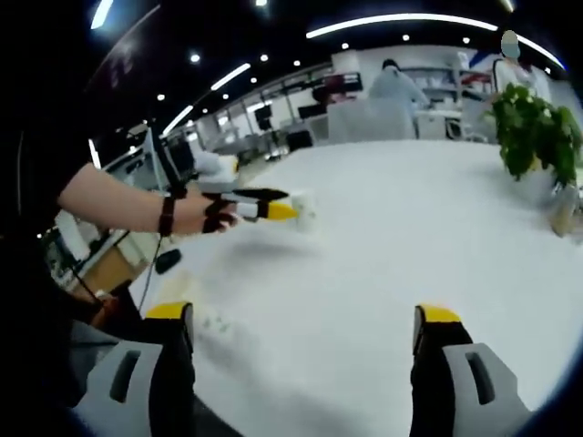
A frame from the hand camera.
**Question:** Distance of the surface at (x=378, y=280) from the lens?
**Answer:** roughly 25.2 centimeters

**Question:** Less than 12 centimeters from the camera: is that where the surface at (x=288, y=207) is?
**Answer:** no

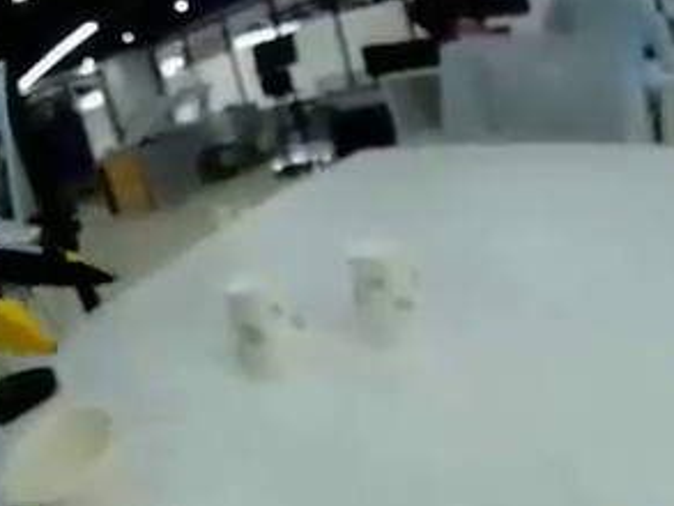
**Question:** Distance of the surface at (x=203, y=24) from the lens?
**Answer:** roughly 519.1 centimeters

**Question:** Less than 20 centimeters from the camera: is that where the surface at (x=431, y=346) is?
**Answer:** no

